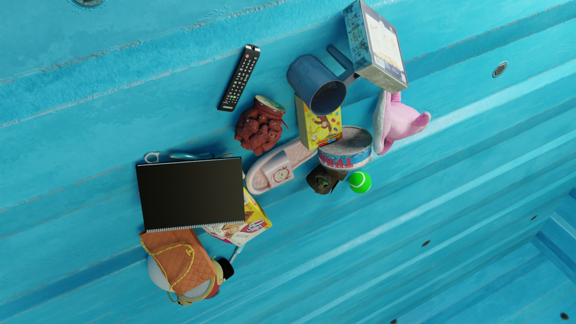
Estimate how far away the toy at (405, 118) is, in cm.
99.9
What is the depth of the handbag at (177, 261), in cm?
96.0
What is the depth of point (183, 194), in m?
0.84
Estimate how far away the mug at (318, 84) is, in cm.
82.4
